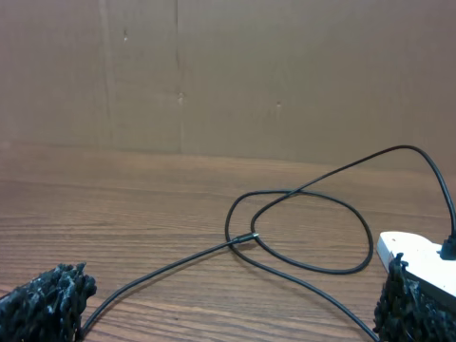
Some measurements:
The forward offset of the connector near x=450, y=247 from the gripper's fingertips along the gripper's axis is 158 millimetres.
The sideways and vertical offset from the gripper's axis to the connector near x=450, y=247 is 199 millimetres right and 113 millimetres down.
